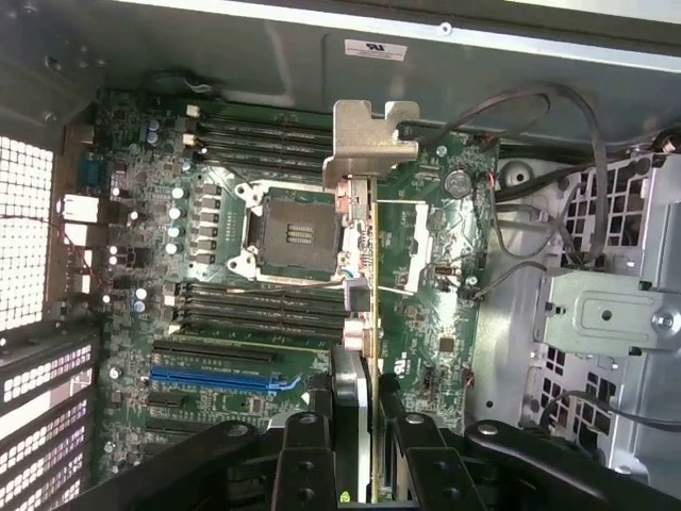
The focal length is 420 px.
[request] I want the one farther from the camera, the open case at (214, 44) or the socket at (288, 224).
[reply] The socket lies farther out.
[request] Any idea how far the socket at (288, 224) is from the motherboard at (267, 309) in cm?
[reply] roughly 6.6 centimetres
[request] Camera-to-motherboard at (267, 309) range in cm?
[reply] That's 31.5 centimetres.
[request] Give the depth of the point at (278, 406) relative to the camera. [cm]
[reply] Close to 32.2 centimetres.
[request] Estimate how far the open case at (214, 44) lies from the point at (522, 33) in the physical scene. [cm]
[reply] Estimated: 15.0 centimetres.
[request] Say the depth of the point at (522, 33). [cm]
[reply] 16.8 centimetres from the camera.
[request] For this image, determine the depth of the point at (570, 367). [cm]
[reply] 30.2 centimetres or so.
